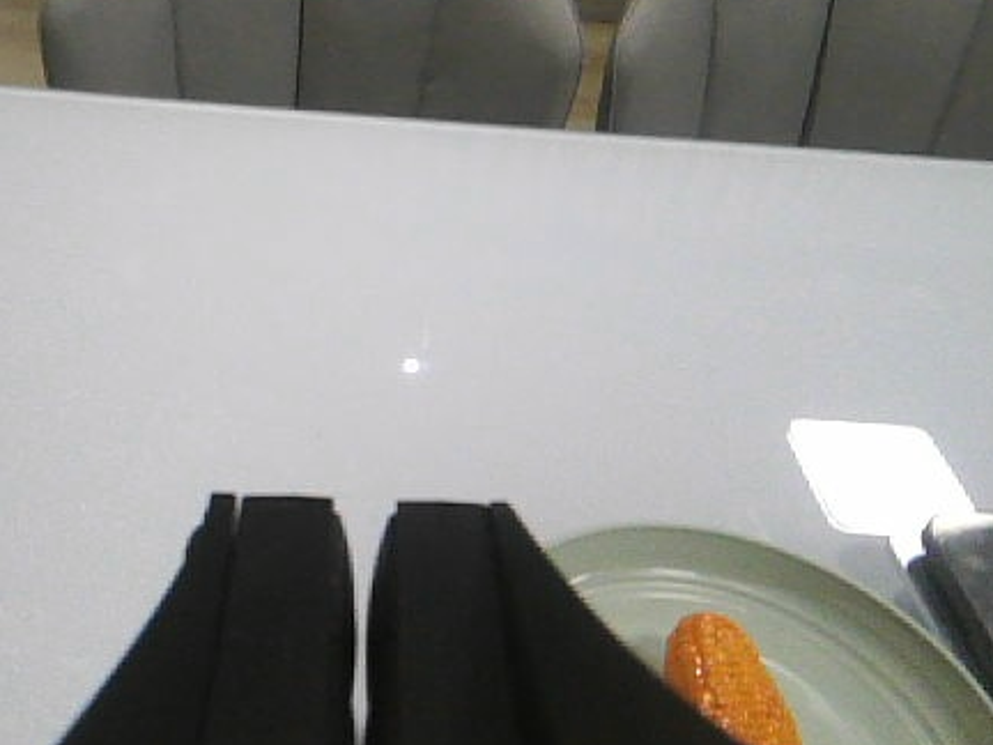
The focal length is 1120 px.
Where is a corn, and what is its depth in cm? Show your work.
Pixel: (716, 670)
Edges: (673, 629), (799, 734)
Apparent size = √((799 - 673)² + (734 - 629)²) = 164 px
True size ≈ 5.5 cm
Distance = focal length × true size / apparent size = 1120 × 5.5 / 164 = 37.6 cm
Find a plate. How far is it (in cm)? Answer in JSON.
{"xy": [909, 743], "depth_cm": 41.7}
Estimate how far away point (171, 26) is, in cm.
104.1
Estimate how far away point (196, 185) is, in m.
0.736
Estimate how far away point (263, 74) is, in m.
1.105
